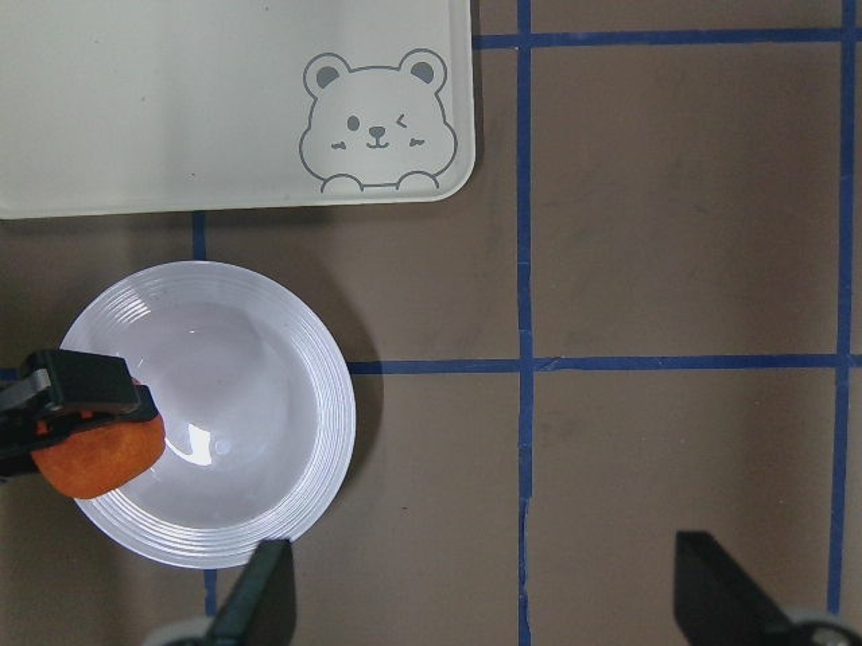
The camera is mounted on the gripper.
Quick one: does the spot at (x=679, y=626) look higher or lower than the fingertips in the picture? lower
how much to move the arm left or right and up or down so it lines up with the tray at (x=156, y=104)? 21.6 centimetres to the left, 19.0 centimetres up
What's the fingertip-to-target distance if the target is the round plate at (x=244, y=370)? 34.2 centimetres
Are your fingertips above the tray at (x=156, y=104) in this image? no
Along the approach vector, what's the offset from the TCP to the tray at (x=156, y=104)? 31.4 centimetres
